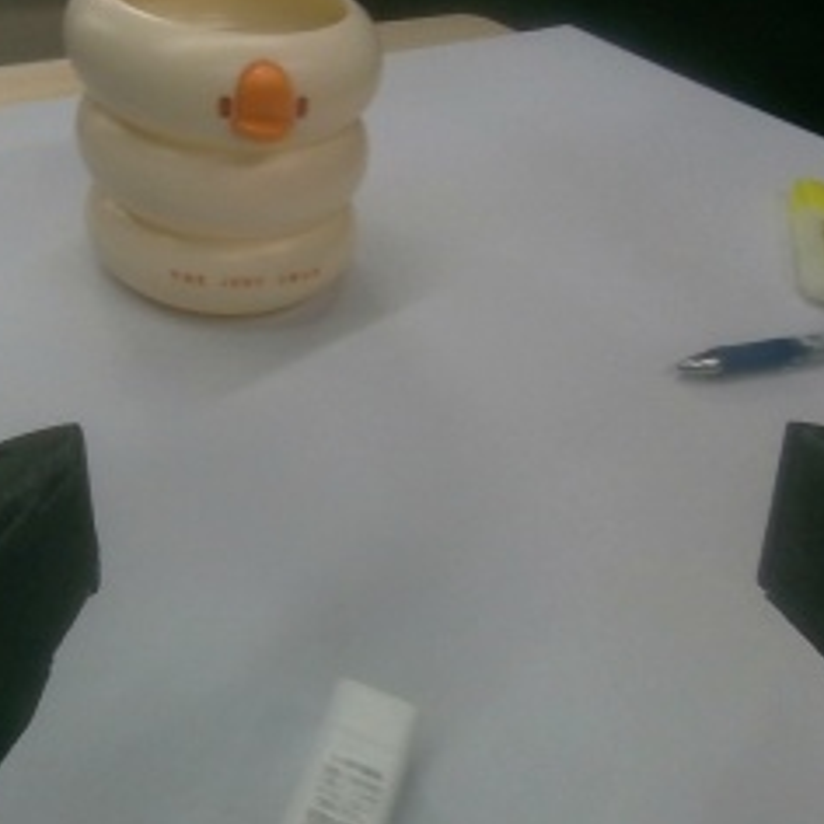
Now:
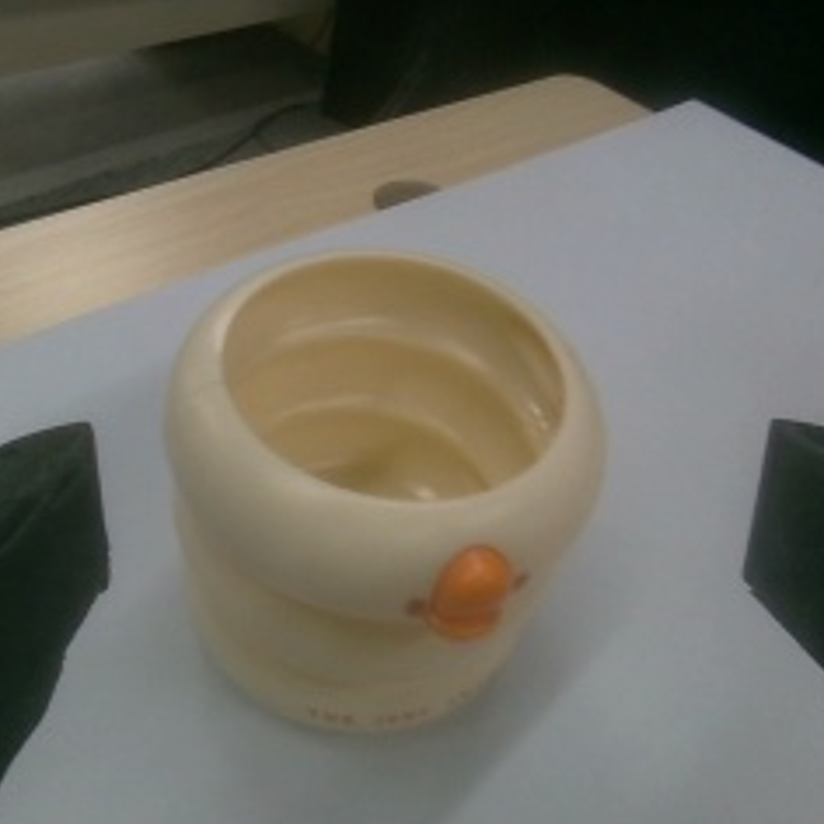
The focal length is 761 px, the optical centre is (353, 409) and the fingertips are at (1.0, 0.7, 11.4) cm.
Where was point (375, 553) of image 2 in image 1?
[194, 61]
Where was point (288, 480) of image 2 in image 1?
[136, 17]
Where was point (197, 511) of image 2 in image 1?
[84, 69]
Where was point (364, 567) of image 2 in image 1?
[188, 72]
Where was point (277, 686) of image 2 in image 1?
[147, 252]
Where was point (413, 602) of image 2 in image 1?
[223, 100]
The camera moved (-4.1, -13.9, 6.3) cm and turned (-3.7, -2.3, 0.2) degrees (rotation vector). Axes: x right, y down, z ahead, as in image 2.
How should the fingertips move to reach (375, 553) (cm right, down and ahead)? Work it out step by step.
Same point in image 1: (194, 61)
Lens distortion: small
Corrected for the turn = (194, 61) rotated by (3.7, 2.3, -0.2) degrees = (220, 3)
Shift in y = 3 − 553 = -550 px
Pixels from centre = 3 − 409 = -406 px
Depth = (focal length × move down − pixels from centre × move ahead) / shift = (761 × (-13.9) − (-406) × 6.3) / (-550) = (-10577.9 − (-2557.8)) / (-550) = -8020.1 / (-550) = 14.6 cm
Right of the camera = (x − centre x) × depth / focal length = (375 − 353) × 14.6 / 761 = 0.4 cm
Down from the camera = (y − centre y) × depth / focal length = (553 − 409) × 14.6 / 761 = 2.8 cm
Offset = (right, down, depth) − fingertips = (0.4, 2.8, 14.6) − (1.0, 0.7, 11.4) = (-0.6, 2.1, 3.2) cm
Between the fingers? no
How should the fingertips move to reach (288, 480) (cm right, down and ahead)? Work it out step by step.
Same point in image 1: (136, 17)
Lens distortion: small
Corrected for the turn = (136, 17) rotated by (3.7, 2.3, -0.2) degrees = (160, -42)
Shift in y = -42 − 480 = -522 px
Pixels from centre = -42 − 409 = -451 px
Depth = (focal length × move down − pixels from centre × move ahead) / shift = (761 × (-13.9) − (-451) × 6.3) / (-522) = (-10577.9 − (-2841.3)) / (-522) = -7736.6 / (-522) = 14.8 cm
Right of the camera = (x − centre x) × depth / focal length = (288 − 353) × 14.8 / 761 = -1.3 cm
Down from the camera = (y − centre y) × depth / focal length = (480 − 409) × 14.8 / 761 = 1.4 cm
Offset = (right, down, depth) − fingertips = (-1.3, 1.4, 14.8) − (1.0, 0.7, 11.4) = (-2.3, 0.7, 3.4) cm
Between the fingers? no
